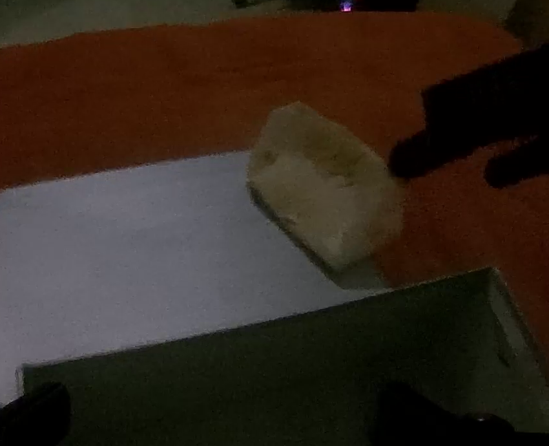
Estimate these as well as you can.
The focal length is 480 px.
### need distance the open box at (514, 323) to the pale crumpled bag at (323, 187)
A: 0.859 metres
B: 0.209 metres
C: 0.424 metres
B: 0.209 metres

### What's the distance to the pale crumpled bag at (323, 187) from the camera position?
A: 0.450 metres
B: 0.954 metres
A: 0.450 metres

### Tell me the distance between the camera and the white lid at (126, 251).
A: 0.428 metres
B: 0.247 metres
A: 0.428 metres

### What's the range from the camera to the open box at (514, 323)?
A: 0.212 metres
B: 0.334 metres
B: 0.334 metres

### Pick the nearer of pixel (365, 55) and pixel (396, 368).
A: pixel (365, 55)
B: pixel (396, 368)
B: pixel (396, 368)

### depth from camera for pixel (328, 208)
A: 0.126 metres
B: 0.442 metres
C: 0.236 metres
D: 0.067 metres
B: 0.442 metres

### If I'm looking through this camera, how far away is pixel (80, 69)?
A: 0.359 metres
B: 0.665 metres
B: 0.665 metres

